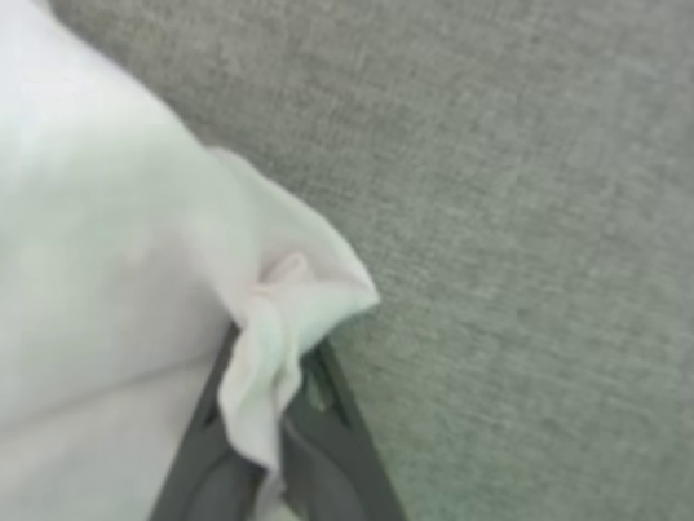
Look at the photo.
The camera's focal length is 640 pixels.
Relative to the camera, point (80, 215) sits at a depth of 72 millimeters.
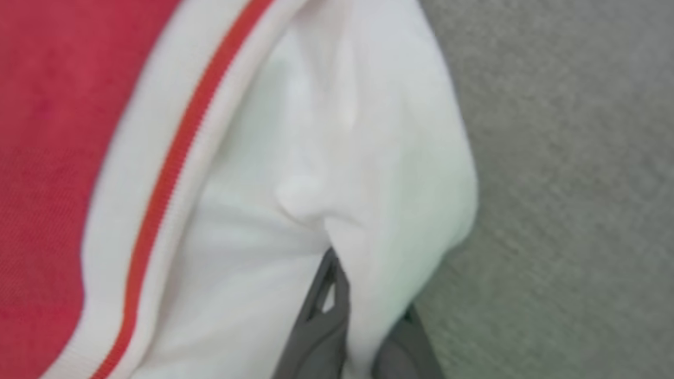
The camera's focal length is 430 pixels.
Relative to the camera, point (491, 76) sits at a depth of 112 millimeters.
